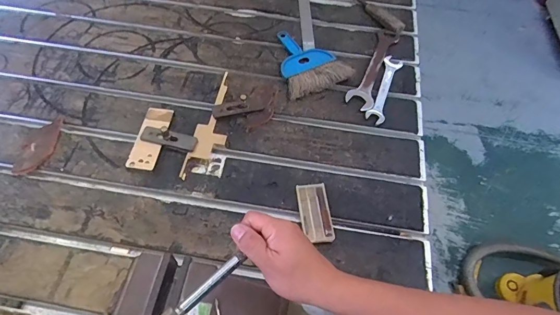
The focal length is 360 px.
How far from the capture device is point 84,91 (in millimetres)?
706

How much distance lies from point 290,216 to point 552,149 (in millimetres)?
1557

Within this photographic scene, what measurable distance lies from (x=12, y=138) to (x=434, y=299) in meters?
0.709

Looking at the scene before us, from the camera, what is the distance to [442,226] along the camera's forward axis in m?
1.400

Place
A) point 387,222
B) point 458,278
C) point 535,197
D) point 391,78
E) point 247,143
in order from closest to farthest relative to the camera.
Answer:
point 387,222, point 247,143, point 391,78, point 458,278, point 535,197

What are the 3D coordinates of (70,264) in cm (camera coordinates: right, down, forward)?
(-30.9, 15.7, 53.0)

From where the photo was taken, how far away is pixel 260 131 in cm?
67.5

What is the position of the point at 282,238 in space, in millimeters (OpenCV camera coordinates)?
(2, 79, 352)

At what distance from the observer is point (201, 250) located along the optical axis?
1.801 feet

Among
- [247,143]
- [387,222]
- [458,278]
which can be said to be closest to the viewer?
[387,222]

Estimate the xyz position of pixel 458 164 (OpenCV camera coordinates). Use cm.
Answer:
(75.7, 3.0, 153.2)

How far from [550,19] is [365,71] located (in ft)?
6.059

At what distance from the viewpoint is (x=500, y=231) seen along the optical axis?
1396 millimetres

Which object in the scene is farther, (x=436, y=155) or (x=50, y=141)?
(x=436, y=155)

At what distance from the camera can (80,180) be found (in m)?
0.607

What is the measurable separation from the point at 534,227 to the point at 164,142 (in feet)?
4.729

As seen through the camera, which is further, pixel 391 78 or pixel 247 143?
pixel 391 78

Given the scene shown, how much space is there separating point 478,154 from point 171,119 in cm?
139.8

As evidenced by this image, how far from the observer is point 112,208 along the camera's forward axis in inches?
22.95

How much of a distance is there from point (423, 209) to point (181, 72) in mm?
530

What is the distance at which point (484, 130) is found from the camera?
1629mm

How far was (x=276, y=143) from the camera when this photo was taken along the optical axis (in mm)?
659

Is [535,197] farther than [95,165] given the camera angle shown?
Yes
